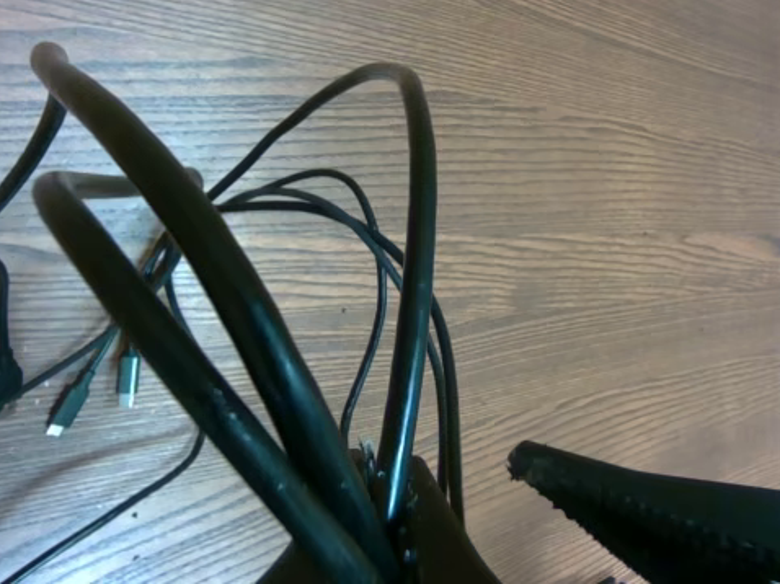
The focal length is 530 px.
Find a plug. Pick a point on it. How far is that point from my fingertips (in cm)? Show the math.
Where the fingertips would meet: at (386, 478), depth ~ 9.5 cm
Plug: at (75, 393), depth ~ 29.8 cm
Ahead = object depth - fingertip depth = 29.8 - 9.5 = 20.3 cm
Right of the fingertips ~ -17.7 cm
Down from the fingertips ~ 2.4 cm
Straight-line distance = sqrt(ahead**2 + right**2 + down**2) = sqrt(20.3**2 + (-17.7)**2 + 2.4**2) = 27.0 cm
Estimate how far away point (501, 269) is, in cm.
47.5
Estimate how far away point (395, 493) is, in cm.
7.7
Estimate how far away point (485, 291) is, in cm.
46.5
